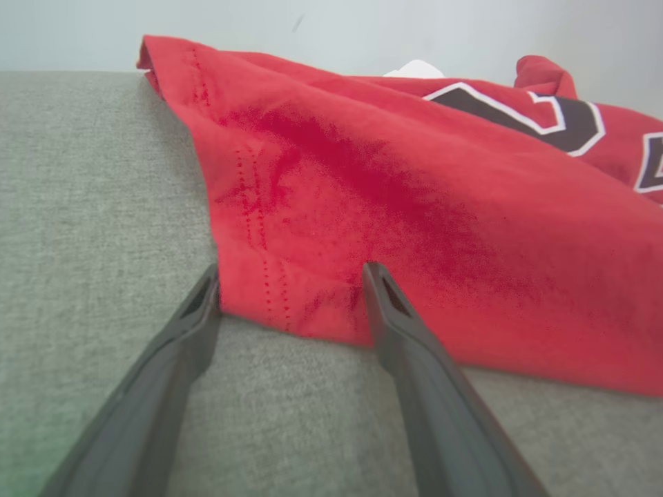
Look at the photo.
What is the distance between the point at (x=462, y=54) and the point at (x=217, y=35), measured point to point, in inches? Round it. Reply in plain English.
The distance separating the point at (x=462, y=54) and the point at (x=217, y=35) is roughly 13 inches.
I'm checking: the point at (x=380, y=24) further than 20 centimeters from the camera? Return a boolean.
true
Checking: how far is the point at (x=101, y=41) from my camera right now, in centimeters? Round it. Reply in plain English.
The point at (x=101, y=41) sits 32 centimeters from the camera.
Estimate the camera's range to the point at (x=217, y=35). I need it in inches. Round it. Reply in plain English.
The z-distance from the camera to the point at (x=217, y=35) is 14 inches.
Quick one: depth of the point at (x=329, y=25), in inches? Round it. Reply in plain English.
Measured from the camera, the point at (x=329, y=25) is 16 inches away.
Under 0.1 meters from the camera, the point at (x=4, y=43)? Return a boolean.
false
